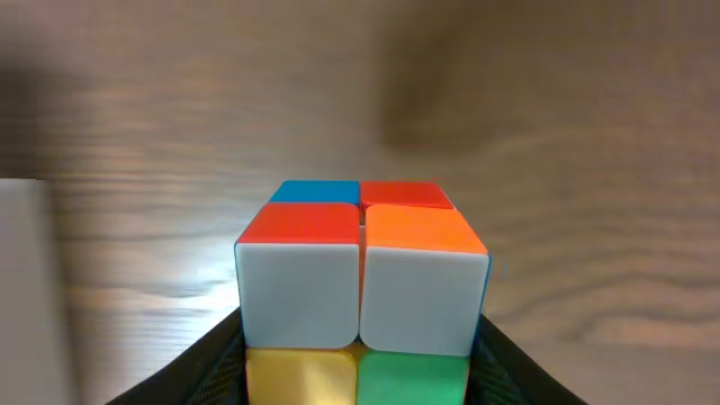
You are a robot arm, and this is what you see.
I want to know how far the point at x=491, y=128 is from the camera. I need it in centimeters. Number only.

19.2

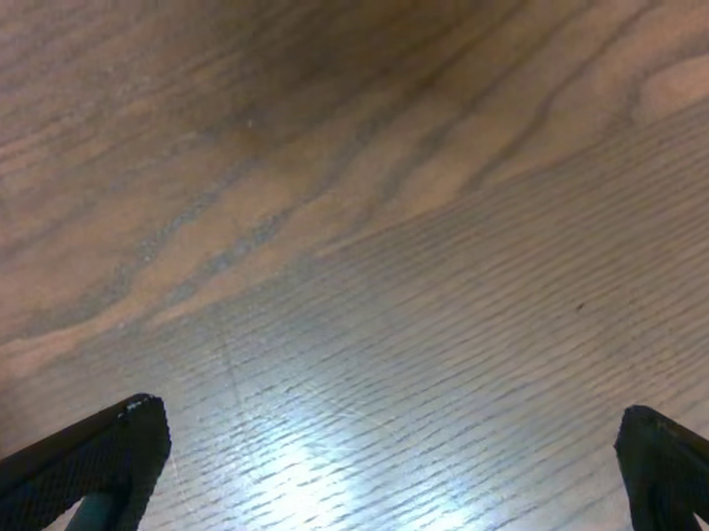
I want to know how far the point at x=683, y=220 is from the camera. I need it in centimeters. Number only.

19.6

